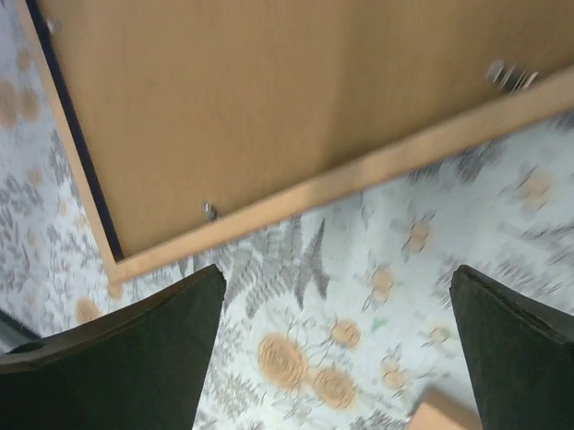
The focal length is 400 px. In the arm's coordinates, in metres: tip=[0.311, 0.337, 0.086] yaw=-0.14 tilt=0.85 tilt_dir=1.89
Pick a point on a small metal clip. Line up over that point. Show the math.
Small metal clip: pixel (511, 78)
Spot straight below the gripper: (403, 240)
Offset right in the image ≈ 0.052 m
Offset up in the image ≈ 0.080 m
Image right, in the arm's axes = (cos(yaw), sin(yaw)) = (cos(-0.14), sin(-0.14)) = (0.990, -0.140)
Image up, in the arm's axes = (-sin(yaw), cos(yaw)) = (0.140, 0.990)
Move = offset right * image right + offset up * image up = 0.052 * (0.990, -0.140) + 0.080 * (0.140, 0.990) = (0.063, 0.072) m
Target = tip + move = (0.311, 0.337) + (0.063, 0.072) = (0.374, 0.409) m
Distance to move = sqrt(0.063^2 + 0.072^2) = 0.096 m
Lined up to begin with (within 0.02 m)? 0.096 >= 0.02, so no
